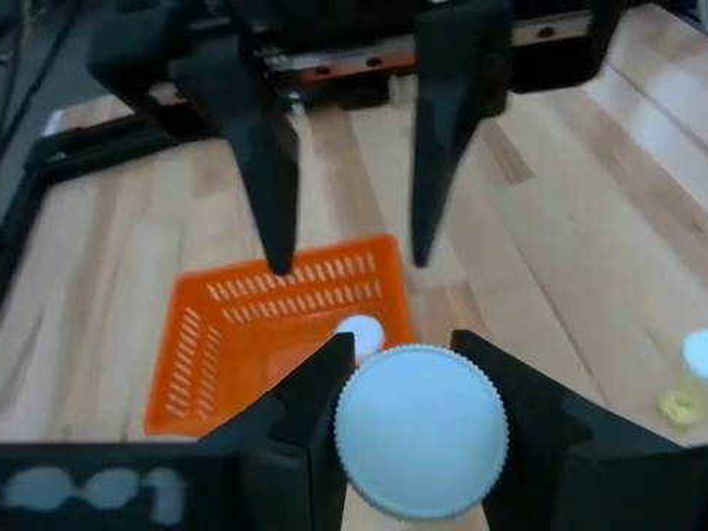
Say how much deeper the spot at pixel 21,102 sits than the held bottle at 422,432. 2.783 meters
How much distance lies between the held bottle at 422,432 and the spot at pixel 21,102, point to point? 3.555 meters
how far away is the spot at pixel 612,115 from the camera in this shot 0.419 meters
please estimate depth for the spot at pixel 376,217 0.404 meters
